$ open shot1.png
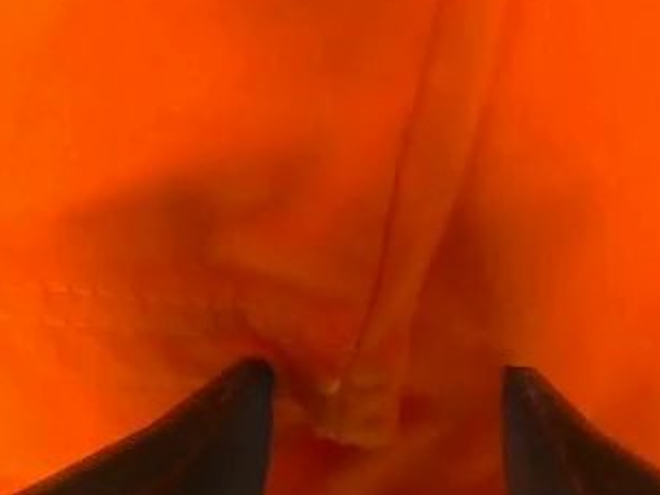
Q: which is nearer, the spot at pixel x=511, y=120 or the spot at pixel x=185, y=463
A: the spot at pixel x=185, y=463
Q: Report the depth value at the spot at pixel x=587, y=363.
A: 158 millimetres
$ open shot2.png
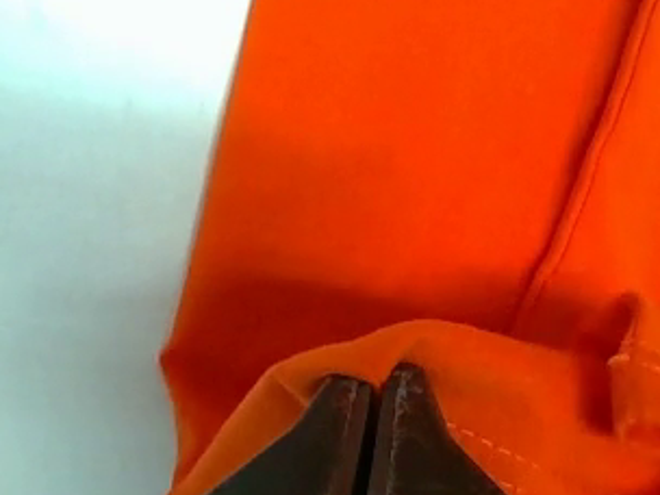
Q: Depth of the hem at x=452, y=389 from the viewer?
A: 155 millimetres
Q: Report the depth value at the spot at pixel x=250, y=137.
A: 233 millimetres
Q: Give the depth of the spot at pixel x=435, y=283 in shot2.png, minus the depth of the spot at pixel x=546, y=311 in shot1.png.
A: 97 millimetres
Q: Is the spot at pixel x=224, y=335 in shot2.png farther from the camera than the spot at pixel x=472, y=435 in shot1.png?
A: yes
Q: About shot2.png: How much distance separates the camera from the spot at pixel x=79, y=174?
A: 231 millimetres
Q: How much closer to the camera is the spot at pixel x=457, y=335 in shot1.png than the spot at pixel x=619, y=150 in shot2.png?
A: 94 millimetres
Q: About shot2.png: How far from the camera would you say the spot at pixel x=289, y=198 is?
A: 237 millimetres
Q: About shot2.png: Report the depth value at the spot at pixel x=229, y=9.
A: 227 millimetres
